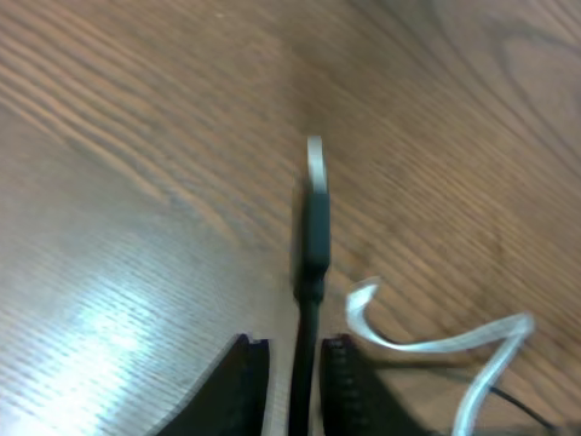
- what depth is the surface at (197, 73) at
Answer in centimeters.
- ~28.1 cm
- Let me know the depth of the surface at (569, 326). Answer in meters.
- ~0.340 m
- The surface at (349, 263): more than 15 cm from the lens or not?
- Yep
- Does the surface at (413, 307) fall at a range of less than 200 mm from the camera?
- Nope
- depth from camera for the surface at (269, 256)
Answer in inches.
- ~11.7 in
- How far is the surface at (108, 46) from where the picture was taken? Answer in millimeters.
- ~271 mm
